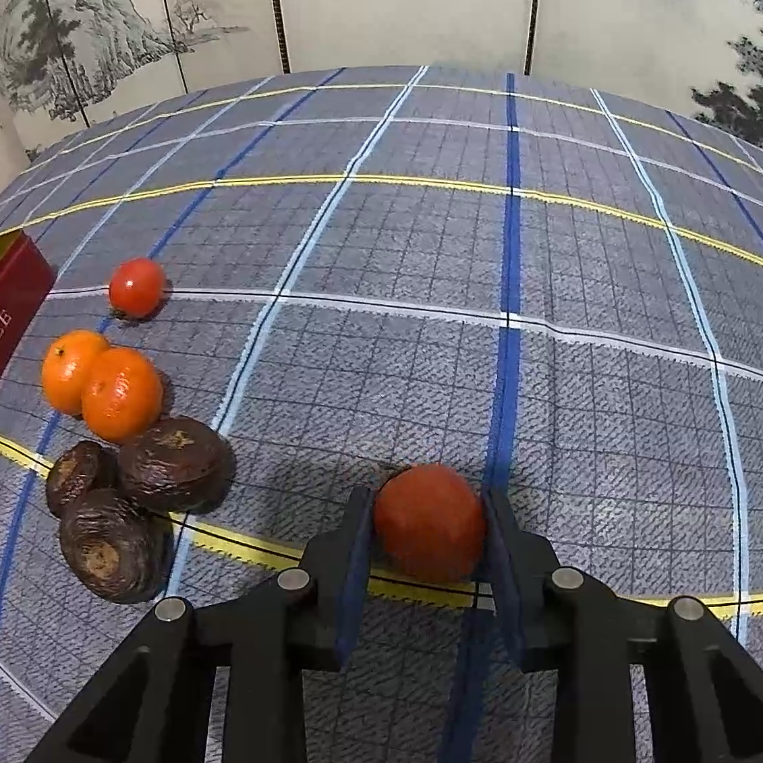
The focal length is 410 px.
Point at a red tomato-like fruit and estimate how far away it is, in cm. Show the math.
Pixel: (429, 519)
Edges: (383, 548), (479, 503)
Apparent span = √((479 - 383)² + (548 - 503)²) = 106 px
Real span ≈ 2.9 cm
Depth = focal length · real span / apparent span = 410 · 2.9 / 106 = 11.2 cm
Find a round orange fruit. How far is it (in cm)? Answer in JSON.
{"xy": [122, 394], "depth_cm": 12.3}
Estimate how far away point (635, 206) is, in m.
0.226
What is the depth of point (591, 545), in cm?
12.3
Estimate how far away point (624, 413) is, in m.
0.147
